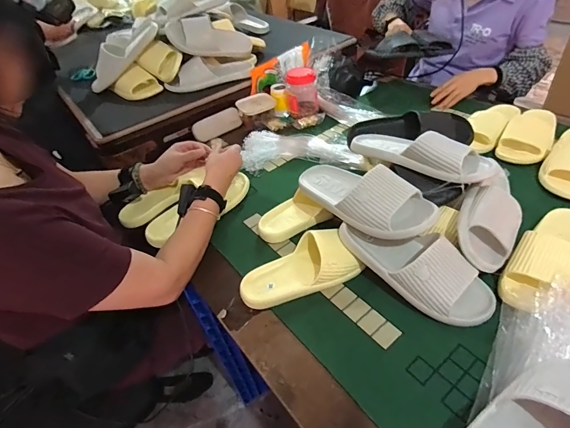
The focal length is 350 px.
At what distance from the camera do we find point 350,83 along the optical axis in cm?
108.6

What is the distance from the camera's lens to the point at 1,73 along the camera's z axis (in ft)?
1.593

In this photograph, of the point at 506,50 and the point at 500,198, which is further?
the point at 506,50

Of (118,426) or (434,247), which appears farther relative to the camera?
(118,426)

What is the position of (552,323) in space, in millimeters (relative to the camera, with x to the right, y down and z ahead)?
(362, 148, 464)

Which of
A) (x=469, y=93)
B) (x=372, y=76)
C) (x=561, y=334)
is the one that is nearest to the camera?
(x=561, y=334)

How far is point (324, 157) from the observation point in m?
0.871

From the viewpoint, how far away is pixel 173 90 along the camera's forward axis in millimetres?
1046

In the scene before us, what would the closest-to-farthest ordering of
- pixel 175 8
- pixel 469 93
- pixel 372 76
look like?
pixel 469 93 < pixel 175 8 < pixel 372 76

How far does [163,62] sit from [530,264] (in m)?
1.025

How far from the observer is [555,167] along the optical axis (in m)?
0.680

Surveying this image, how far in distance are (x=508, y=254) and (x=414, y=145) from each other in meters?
0.238

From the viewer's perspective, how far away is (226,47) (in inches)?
41.75

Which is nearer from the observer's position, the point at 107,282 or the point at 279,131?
the point at 107,282

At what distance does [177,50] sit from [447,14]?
0.816 meters

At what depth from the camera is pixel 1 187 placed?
1.695 ft

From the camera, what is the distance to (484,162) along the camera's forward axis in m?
0.613

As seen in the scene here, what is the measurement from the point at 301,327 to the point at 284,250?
17.1 cm

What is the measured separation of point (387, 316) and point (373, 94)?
798mm

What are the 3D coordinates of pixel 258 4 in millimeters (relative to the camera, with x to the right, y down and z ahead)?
(-175, -1433, 2435)

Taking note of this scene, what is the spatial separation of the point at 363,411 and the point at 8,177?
2.043 feet

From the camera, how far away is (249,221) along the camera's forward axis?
2.496 feet

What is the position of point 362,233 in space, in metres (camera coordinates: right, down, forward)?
(0.134, 0.034, 0.608)
